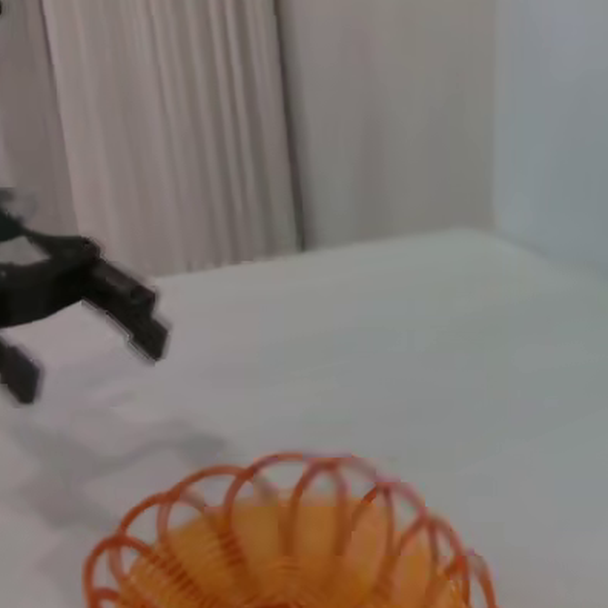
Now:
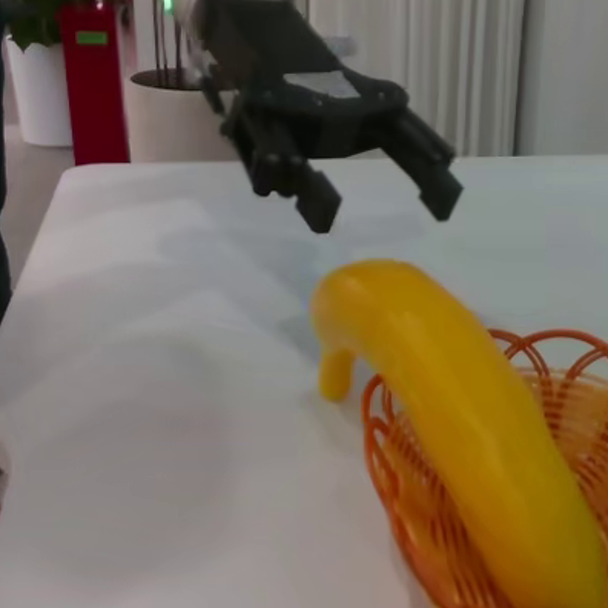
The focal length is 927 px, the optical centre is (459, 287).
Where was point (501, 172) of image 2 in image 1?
[265, 276]
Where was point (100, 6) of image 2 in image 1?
out of view
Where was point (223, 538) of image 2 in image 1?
out of view
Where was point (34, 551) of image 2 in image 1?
out of view
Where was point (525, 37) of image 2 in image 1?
[290, 124]
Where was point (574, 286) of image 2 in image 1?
[326, 387]
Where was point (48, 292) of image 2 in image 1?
out of view
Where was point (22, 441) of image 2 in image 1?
out of view
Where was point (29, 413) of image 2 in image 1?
out of view
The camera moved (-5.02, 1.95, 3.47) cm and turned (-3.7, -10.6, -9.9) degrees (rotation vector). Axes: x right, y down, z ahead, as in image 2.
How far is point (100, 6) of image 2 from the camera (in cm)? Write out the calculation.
In image 1: out of view, so can't triangulate
Estimated depth ≈ 320.2 cm
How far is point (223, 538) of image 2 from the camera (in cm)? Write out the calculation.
In image 1: out of view, so can't triangulate
Estimated depth ≈ 31.8 cm
